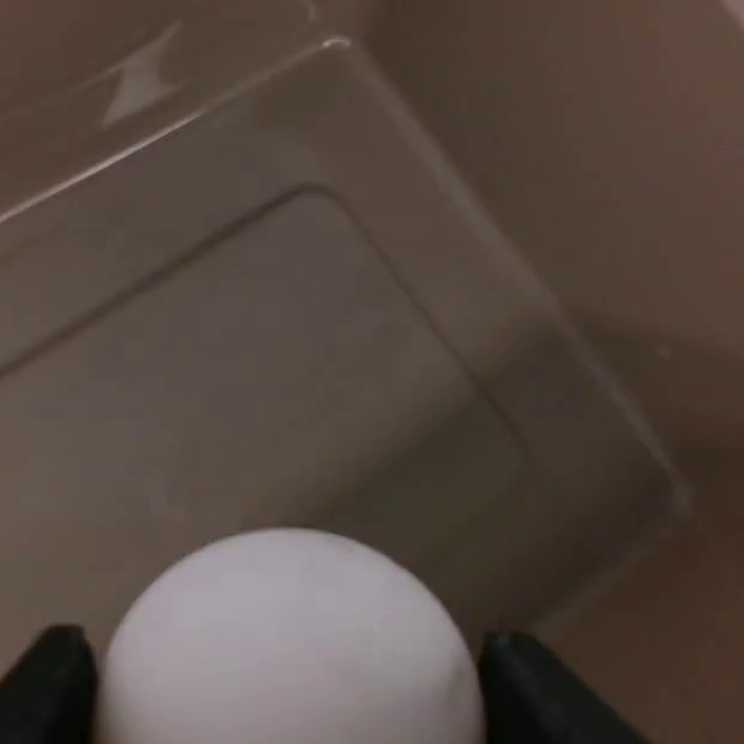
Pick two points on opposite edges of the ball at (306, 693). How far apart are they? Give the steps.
True size ≈ 3.8 cm
Edges: (99, 693), (479, 693)
Size in the image = 479 − 99 = 380 px
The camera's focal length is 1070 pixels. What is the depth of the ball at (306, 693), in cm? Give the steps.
Distance from the camera = focal length × true size / size in the image = 1070 × 3.8 / 380 = 10.7 cm
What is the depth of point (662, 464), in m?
0.318
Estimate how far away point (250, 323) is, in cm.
29.6
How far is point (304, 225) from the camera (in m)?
0.308
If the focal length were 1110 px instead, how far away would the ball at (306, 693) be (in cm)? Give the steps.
Distance from the camera = focal length × true size / size in the image = 1110 × 3.8 / 380 = 11.1 cm
